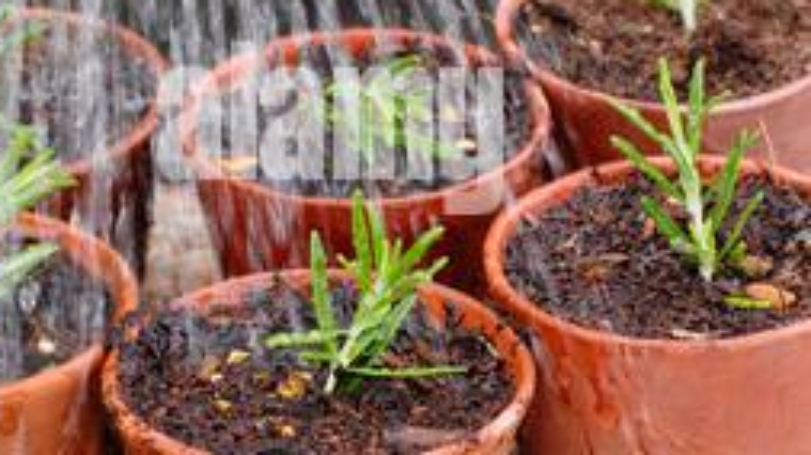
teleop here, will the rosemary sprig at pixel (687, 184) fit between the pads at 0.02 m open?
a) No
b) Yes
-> a
